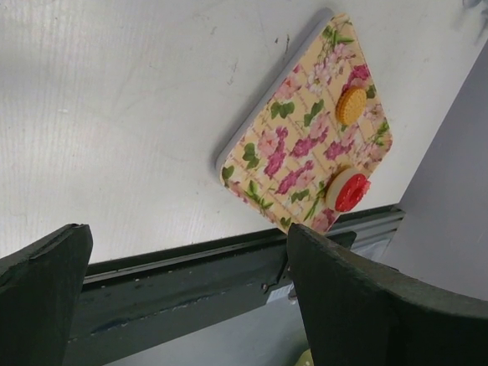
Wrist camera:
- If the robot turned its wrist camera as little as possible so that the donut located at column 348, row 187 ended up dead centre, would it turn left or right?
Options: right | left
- right
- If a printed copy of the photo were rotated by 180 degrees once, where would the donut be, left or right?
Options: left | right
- left
